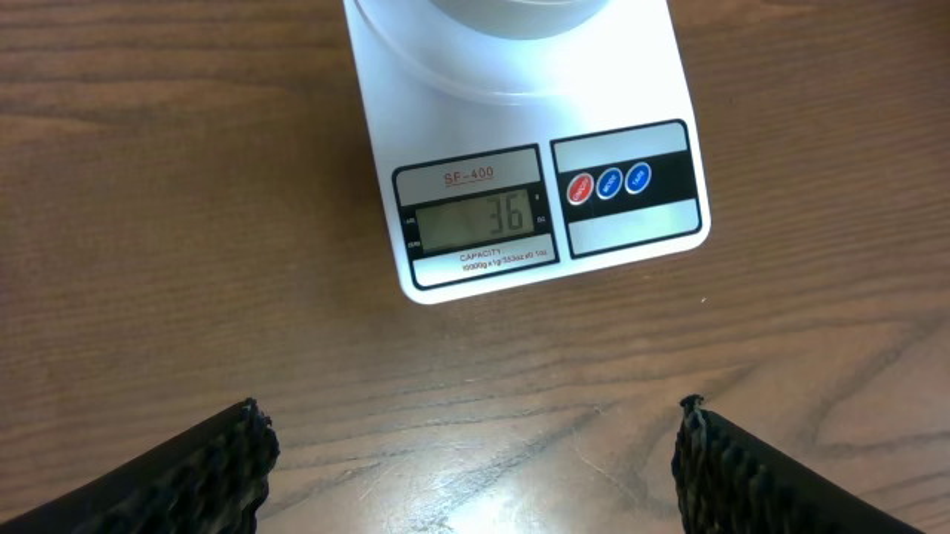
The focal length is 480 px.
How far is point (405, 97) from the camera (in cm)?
21.2
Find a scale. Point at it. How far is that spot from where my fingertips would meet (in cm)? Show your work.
Where the fingertips would meet: pixel (473, 438), depth ≈ 9.5 cm
Scale: pixel (527, 276), depth ≈ 22.0 cm
Forward = object depth − fingertip depth = 22.0 − 9.5 = 12.5 cm
Right of the fingertips ≈ 2.3 cm
Down from the fingertips ≈ -3.0 cm
Total distance = √(forward² + right² + down²) = √(12.5² + 2.3² + (-3.0)²) = 13.1 cm
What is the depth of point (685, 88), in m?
0.229
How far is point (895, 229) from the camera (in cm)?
25.9
